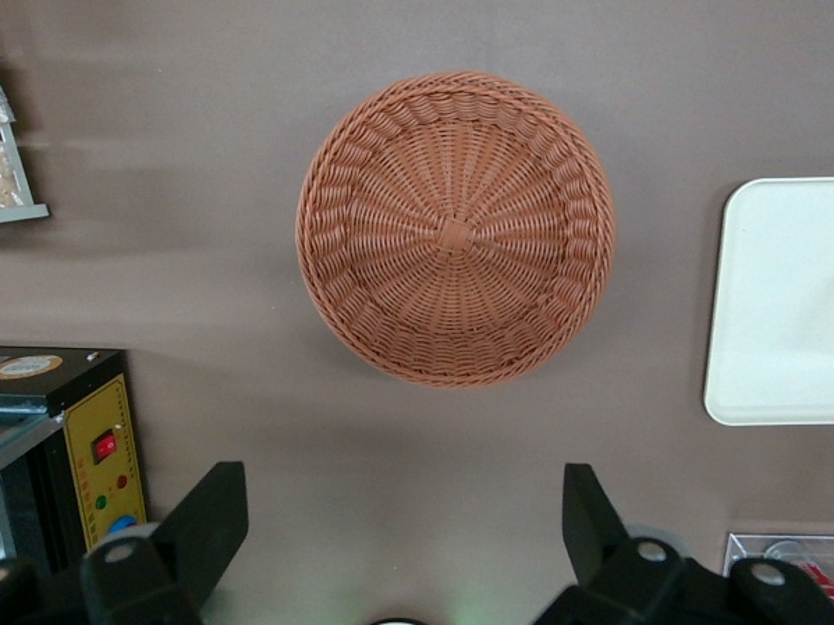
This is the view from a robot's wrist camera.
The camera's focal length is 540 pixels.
1. In the hand cam, gripper up or down to aim squarely at the reddish-brown wicker basket at [455, 228]?
Up
2. Would the gripper still be short of the reddish-brown wicker basket at [455, 228] after advancing 20 centimeters in the direction it points?
Yes
3. Does the reddish-brown wicker basket at [455, 228] appear on the left or right relative to the tool tip?
Right
